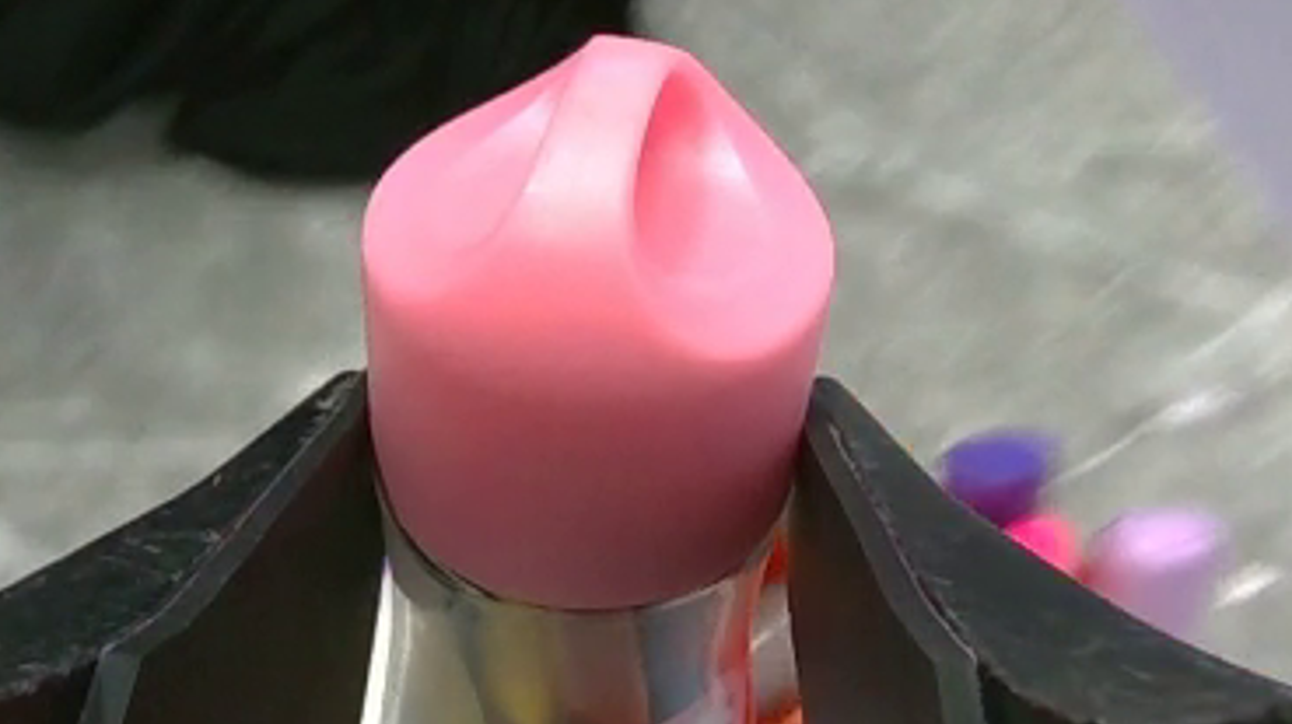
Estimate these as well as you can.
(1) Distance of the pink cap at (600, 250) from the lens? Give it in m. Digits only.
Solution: 0.112
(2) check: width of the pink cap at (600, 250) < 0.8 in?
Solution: No
